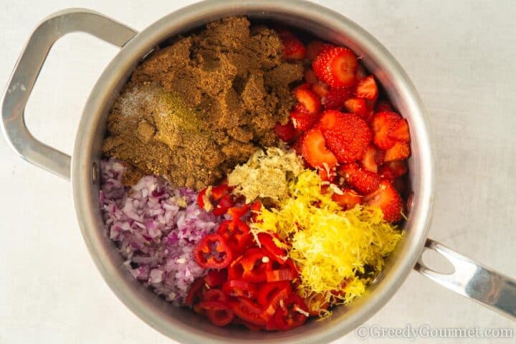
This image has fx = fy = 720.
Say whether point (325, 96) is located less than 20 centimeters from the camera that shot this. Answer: Nope
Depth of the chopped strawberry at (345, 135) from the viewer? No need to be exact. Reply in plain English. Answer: The chopped strawberry at (345, 135) lies at roughly 43 centimeters from the camera.
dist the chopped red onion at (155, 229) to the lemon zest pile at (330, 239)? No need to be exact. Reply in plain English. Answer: The vector from the chopped red onion at (155, 229) to the lemon zest pile at (330, 239) has a length of 11 centimeters.
